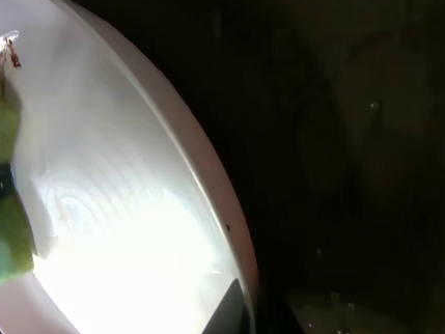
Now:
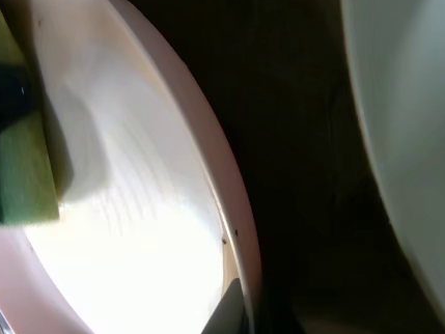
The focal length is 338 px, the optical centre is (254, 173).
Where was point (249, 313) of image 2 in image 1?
on the gripper
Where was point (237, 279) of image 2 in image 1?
on the gripper
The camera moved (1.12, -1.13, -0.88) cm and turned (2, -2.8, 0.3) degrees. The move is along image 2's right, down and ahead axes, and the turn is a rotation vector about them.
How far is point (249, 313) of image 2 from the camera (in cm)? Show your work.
Same point in image 1: it moves with the camera, so can't triangulate
Depth by eye ≈ 8.1 cm
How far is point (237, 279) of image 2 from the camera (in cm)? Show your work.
Same point in image 1: it moves with the camera, so can't triangulate
Depth by eye ≈ 8.8 cm
